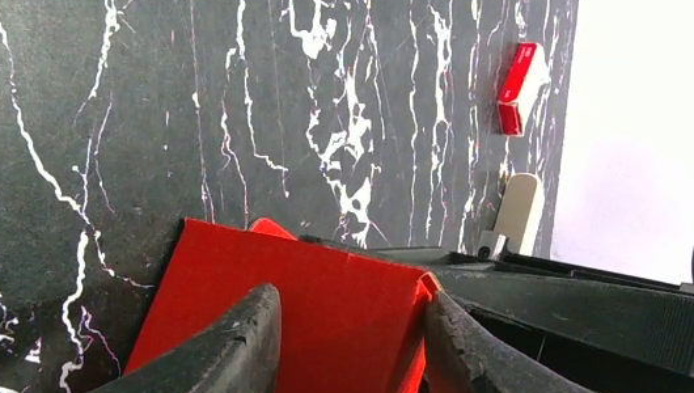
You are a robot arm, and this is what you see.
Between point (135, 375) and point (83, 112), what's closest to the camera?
point (135, 375)
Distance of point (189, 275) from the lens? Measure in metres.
0.167
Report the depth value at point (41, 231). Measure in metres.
0.138
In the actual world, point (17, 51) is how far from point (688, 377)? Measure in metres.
0.193
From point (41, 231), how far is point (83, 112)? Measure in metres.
0.031
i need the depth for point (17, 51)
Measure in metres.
0.128
